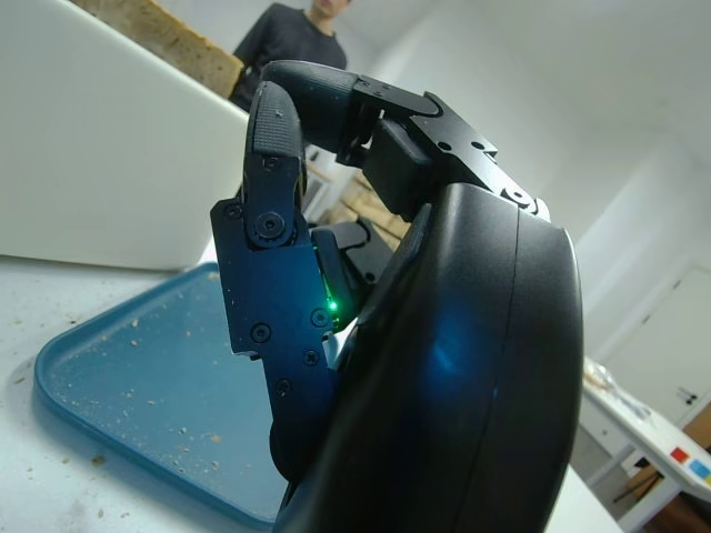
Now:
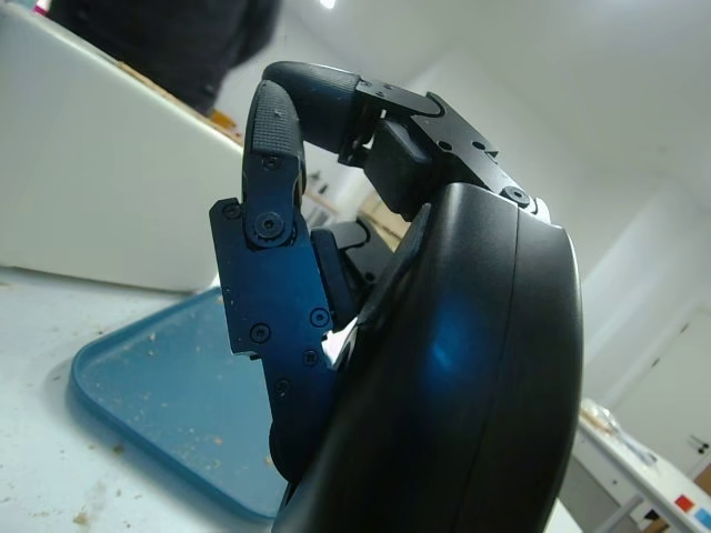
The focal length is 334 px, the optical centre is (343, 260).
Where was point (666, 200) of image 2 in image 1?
[662, 157]
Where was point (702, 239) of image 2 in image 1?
[697, 195]
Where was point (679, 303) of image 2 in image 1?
[672, 261]
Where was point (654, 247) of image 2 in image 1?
[649, 205]
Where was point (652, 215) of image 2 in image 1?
[648, 173]
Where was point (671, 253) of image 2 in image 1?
[666, 211]
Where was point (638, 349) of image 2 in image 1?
[630, 307]
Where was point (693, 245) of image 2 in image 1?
[688, 202]
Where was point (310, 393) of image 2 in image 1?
on the gripper
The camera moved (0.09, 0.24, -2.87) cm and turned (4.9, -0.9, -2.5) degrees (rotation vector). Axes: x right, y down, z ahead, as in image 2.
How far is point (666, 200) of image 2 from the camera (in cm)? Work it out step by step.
In image 1: (662, 157)
Lens distortion: small
Corrected for the turn = (662, 157) rotated by (-4.9, 0.9, 2.5) degrees = (669, 200)
Disparity in x = 669 - 666 = 3 px, too small to triangulate
Depth: about 281.7 cm
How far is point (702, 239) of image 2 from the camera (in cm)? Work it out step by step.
In image 1: (697, 195)
Lens distortion: too large to triangulate
Depth: about 287.1 cm
